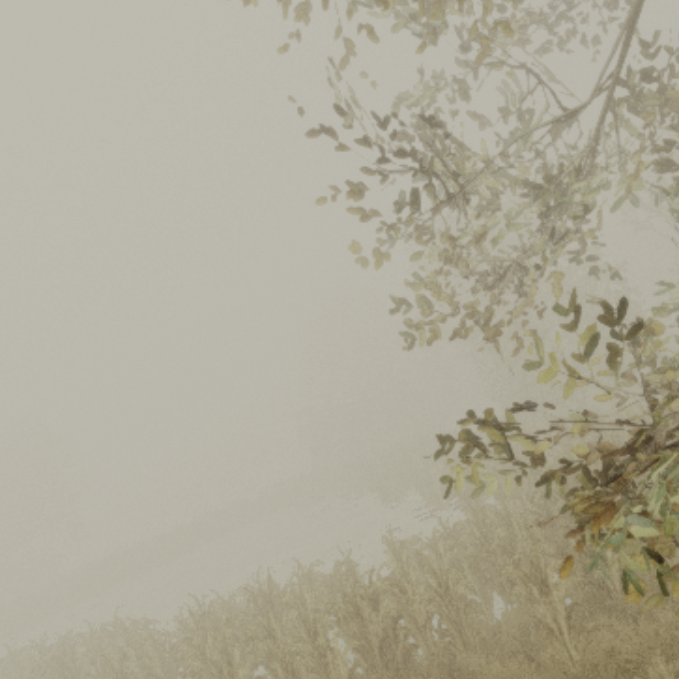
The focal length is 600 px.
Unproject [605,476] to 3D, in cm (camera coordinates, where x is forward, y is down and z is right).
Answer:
(487, 116, 223)

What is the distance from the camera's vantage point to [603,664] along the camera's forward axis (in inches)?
267

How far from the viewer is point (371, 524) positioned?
25.6 metres

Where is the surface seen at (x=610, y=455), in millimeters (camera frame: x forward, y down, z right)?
(4720, 953, 2210)

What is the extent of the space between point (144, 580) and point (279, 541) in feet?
33.1

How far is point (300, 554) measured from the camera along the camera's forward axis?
25575 mm

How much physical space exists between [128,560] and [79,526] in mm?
17894

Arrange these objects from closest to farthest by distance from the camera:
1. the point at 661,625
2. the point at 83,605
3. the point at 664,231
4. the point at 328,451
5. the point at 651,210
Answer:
the point at 661,625 < the point at 651,210 < the point at 83,605 < the point at 328,451 < the point at 664,231

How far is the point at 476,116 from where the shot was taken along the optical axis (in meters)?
7.54

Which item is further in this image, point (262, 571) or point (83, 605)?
point (83, 605)

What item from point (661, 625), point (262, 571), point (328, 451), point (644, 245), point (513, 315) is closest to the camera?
point (513, 315)

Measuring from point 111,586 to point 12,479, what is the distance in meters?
19.6

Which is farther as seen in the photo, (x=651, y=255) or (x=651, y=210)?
(x=651, y=255)

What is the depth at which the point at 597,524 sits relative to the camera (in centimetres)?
385

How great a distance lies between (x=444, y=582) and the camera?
333 inches

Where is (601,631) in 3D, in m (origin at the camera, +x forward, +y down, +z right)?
(7.30, 3.71, 3.33)

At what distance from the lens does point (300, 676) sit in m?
8.05

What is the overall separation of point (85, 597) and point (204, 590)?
515 inches

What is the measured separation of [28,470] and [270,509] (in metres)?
21.5

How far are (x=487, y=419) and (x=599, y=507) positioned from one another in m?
1.34
